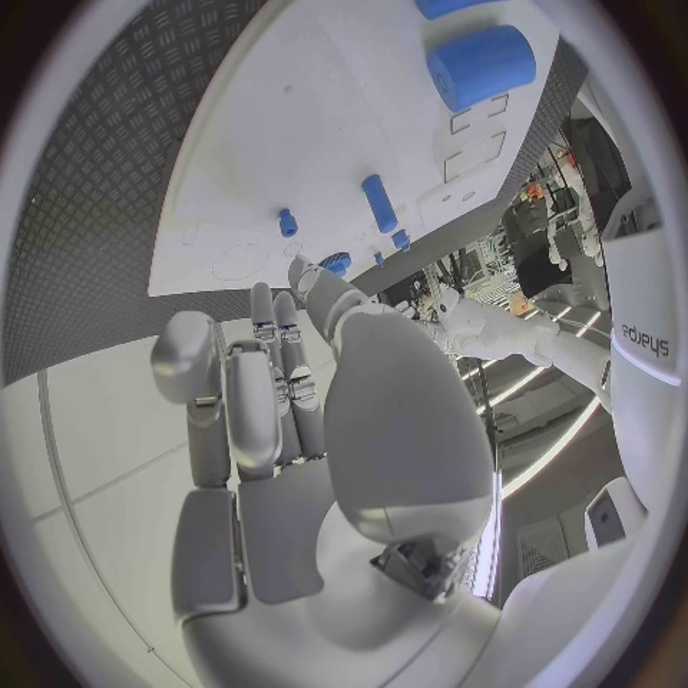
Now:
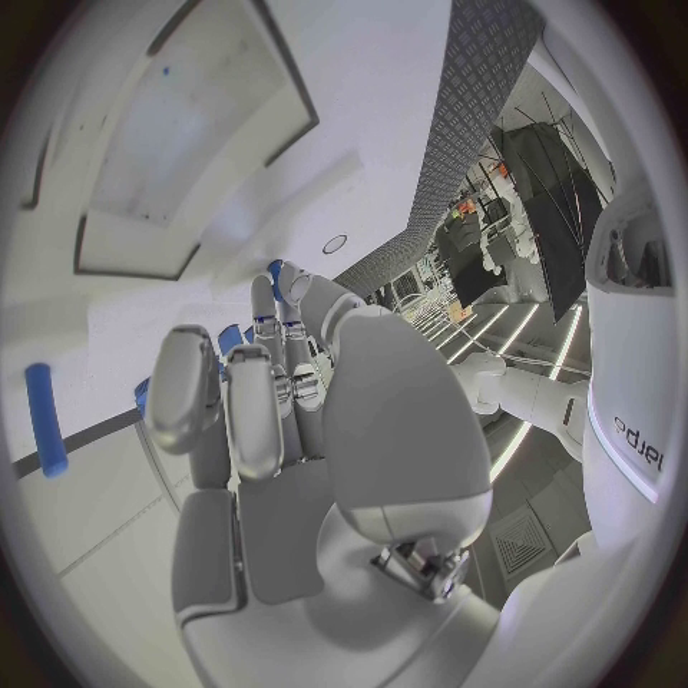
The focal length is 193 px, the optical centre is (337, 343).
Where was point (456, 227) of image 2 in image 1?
[524, 210]
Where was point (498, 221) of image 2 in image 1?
[565, 212]
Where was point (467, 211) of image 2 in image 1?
[536, 196]
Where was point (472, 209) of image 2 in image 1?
[540, 195]
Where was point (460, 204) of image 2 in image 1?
[529, 187]
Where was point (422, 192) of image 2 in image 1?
[508, 177]
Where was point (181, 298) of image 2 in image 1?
[412, 195]
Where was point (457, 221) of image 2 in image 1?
[525, 204]
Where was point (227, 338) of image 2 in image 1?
[400, 236]
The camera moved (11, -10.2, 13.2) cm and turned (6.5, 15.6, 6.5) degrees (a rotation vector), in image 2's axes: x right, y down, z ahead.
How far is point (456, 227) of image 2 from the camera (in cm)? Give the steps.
In image 1: (524, 210)
Lens distortion: too large to triangulate
Estimated depth ≈ 143.8 cm
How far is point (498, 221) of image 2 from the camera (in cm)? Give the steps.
In image 1: (565, 212)
Lens distortion: too large to triangulate
Estimated depth ≈ 164.0 cm
